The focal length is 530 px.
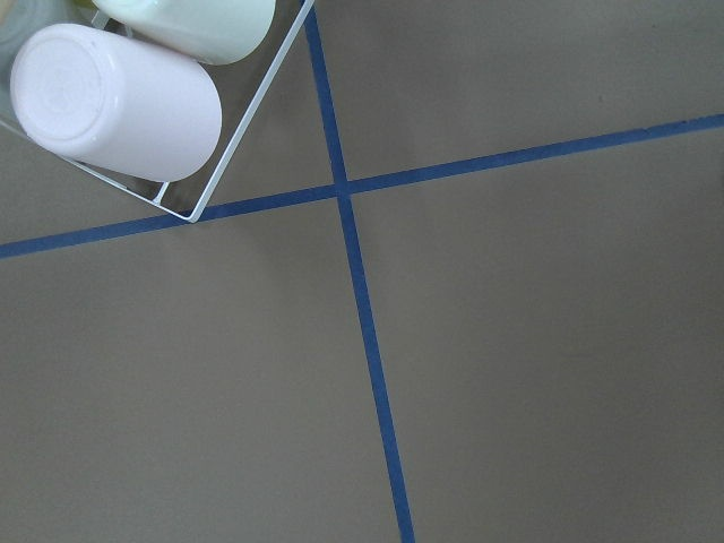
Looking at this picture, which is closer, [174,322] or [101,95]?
[101,95]

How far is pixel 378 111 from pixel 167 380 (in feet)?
0.829

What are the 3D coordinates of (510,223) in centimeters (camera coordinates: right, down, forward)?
(11.1, -3.8, 39.4)

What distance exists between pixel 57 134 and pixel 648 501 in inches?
17.46

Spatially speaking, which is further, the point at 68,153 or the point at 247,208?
the point at 247,208

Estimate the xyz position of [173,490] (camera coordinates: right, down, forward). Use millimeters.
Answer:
(-137, 156, 380)

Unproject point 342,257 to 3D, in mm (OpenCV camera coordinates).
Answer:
(-15, -13, 391)

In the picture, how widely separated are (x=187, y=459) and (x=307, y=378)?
0.342 feet

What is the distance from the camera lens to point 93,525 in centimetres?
37.8

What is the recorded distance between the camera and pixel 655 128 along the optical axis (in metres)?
0.399

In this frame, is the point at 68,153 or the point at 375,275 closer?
the point at 68,153

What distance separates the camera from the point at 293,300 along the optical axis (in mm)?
388

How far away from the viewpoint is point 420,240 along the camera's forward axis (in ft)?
1.286

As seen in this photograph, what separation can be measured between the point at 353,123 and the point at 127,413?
270 mm

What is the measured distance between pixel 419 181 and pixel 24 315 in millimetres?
306

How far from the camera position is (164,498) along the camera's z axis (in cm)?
38.0

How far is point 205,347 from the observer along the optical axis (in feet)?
1.264

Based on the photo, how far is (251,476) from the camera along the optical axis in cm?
38.2

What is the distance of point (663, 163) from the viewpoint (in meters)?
0.398

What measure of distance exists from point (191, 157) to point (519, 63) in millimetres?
257

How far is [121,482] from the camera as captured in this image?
380mm
